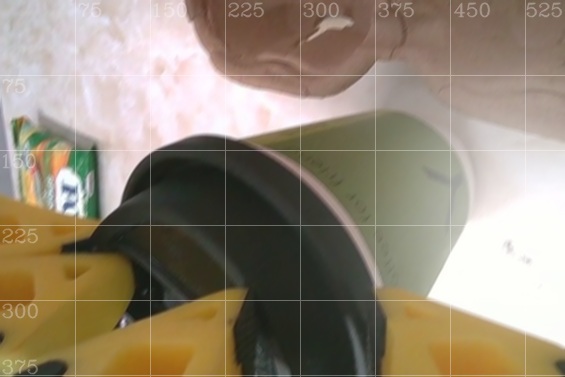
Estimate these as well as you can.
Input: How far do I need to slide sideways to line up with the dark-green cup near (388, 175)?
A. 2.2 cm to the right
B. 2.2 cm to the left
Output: A. 2.2 cm to the right
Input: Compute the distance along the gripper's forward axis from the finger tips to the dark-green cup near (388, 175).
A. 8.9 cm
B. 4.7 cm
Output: B. 4.7 cm
